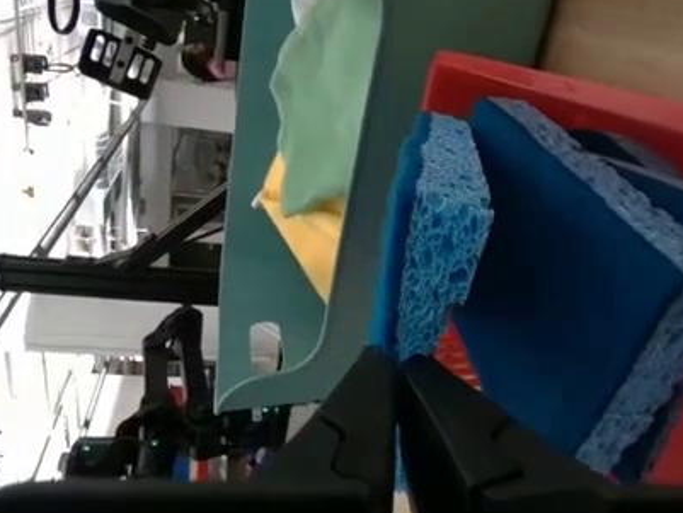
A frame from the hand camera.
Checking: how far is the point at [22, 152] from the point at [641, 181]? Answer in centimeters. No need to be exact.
485
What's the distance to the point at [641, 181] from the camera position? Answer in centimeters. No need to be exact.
11
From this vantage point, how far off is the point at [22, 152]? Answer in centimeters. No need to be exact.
421
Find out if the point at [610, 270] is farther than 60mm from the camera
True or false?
True.
